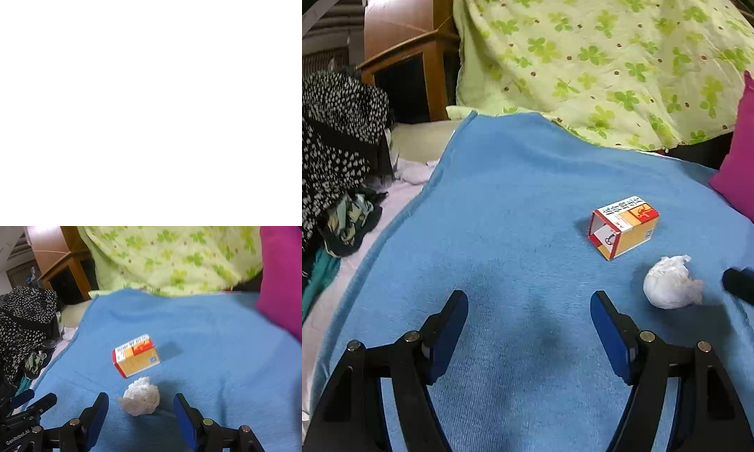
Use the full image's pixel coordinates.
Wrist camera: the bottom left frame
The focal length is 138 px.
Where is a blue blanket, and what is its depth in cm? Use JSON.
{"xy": [215, 346], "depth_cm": 24.9}
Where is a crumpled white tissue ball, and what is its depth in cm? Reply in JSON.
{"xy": [141, 396], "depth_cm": 18.2}
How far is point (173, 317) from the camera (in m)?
0.390
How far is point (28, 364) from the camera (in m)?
0.400
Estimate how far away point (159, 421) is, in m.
0.181
